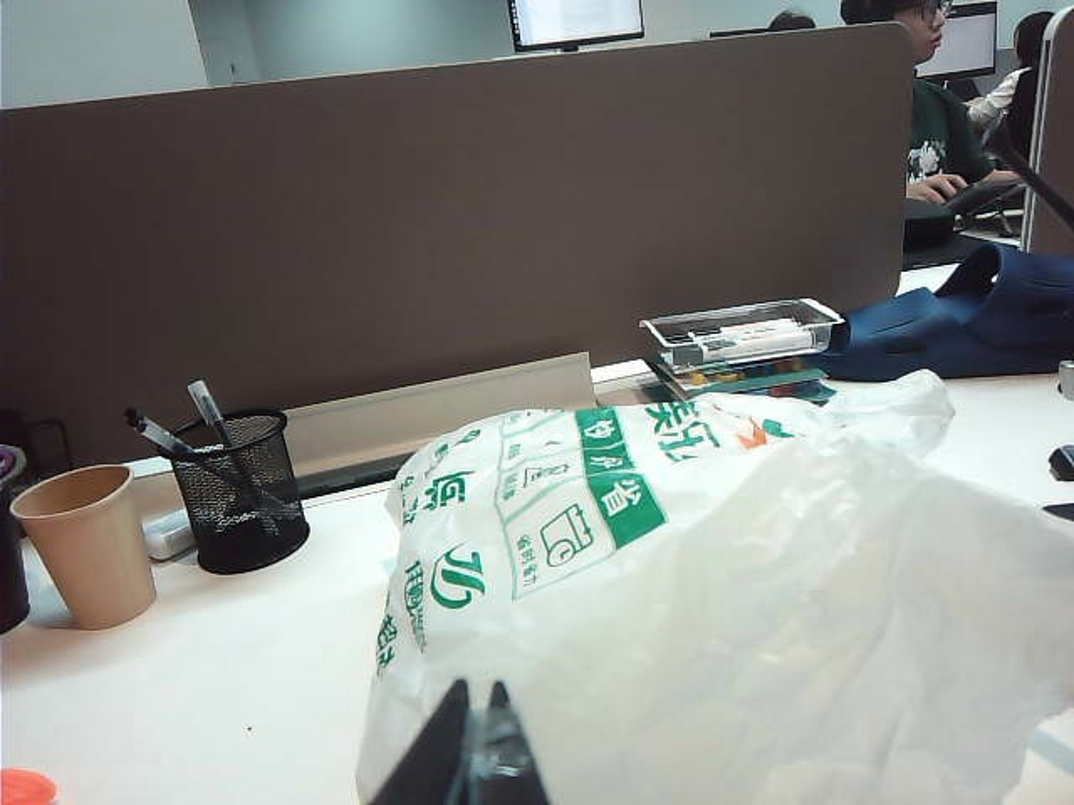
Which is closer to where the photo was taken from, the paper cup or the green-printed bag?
green-printed bag

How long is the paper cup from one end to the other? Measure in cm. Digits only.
11.0

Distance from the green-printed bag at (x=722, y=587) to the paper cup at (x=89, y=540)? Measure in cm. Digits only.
41.9

